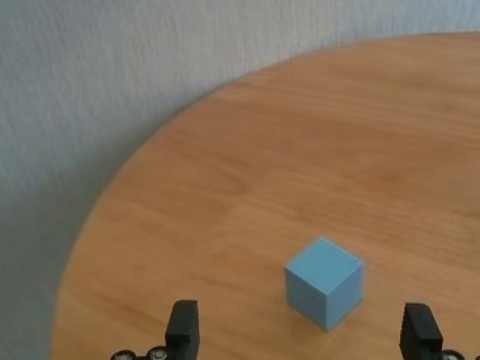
[request] Does the matte light blue cube at (325, 274) measure wider than 2.6 cm across? (Y/N)
[reply] Y.
[request] Estimate depth: the matte light blue cube at (325, 274). (Unit: cm)
[reply] 26.3 cm.
